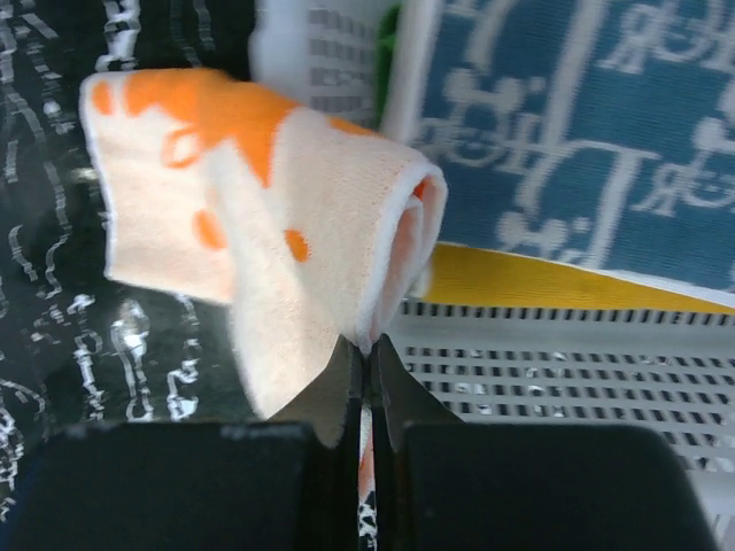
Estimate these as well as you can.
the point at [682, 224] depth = 200 millimeters
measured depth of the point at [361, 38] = 185 millimeters
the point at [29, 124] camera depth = 276 millimeters
